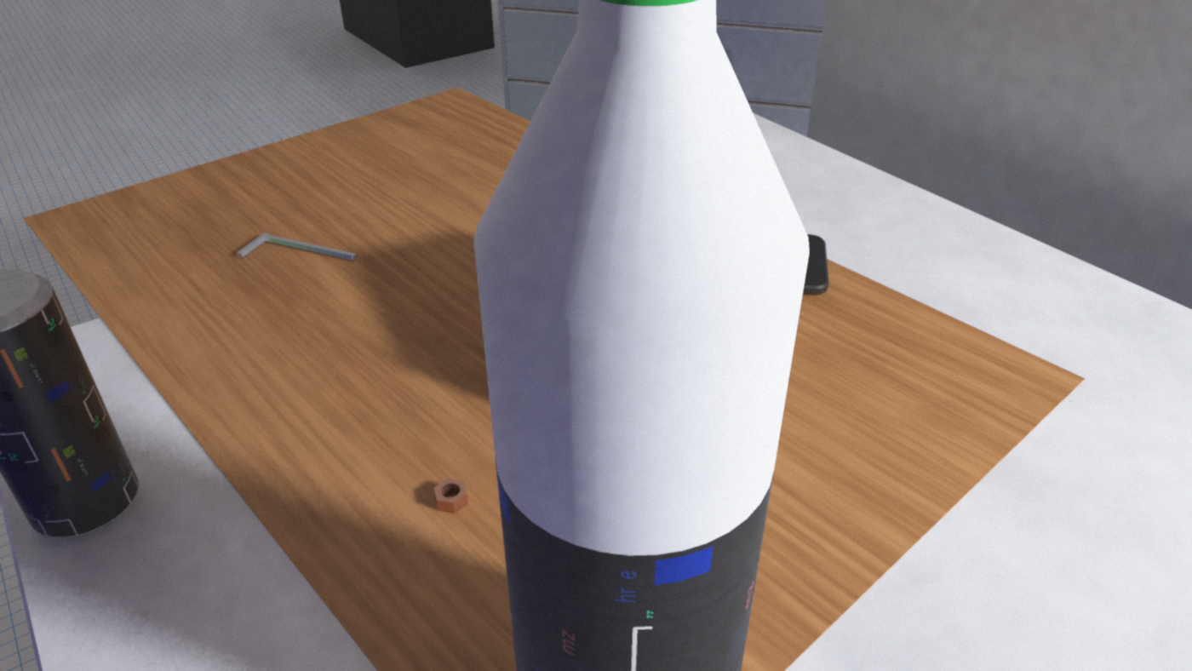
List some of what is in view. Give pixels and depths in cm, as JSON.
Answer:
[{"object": "nut", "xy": [450, 490], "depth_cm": 47.0}]

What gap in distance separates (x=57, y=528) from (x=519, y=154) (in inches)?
14.46

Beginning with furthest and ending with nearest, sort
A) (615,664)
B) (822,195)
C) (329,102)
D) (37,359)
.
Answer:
(329,102) > (822,195) > (37,359) > (615,664)

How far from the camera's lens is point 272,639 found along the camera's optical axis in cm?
40.2

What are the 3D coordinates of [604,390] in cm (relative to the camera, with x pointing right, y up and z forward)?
(0.2, -1.3, 20.9)

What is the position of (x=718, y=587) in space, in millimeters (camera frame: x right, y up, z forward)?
(37, -76, 263)

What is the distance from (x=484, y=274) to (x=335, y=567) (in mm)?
271

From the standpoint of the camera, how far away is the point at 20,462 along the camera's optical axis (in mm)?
413

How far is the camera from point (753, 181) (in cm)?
20.3

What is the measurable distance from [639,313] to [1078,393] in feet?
1.471

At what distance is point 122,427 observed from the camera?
0.518 m

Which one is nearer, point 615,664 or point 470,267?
point 615,664

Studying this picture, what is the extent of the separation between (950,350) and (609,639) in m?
0.390

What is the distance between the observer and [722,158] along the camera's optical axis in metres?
0.197

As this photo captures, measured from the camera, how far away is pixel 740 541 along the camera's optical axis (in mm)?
258

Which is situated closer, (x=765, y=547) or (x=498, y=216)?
(x=498, y=216)

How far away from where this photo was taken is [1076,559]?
0.437m

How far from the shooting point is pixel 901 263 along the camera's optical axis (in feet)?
2.172
